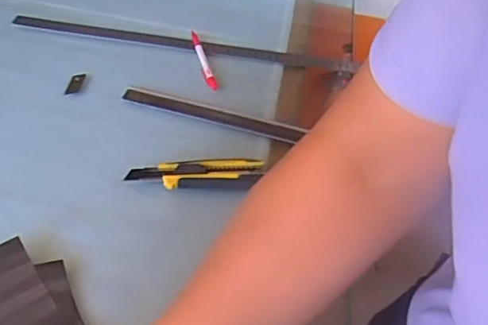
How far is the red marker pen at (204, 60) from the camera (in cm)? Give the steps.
Edges: (191, 31), (215, 90)
Physical size across the view ~ 9.0 cm
Apparent size = sqrt((215 - 191)**2 + (90 - 31)**2) = 64 px
Focal length ~ 550 px
Depth = focal length * physical size / apparent size = 550 * 9.0 / 64 = 77.3 cm
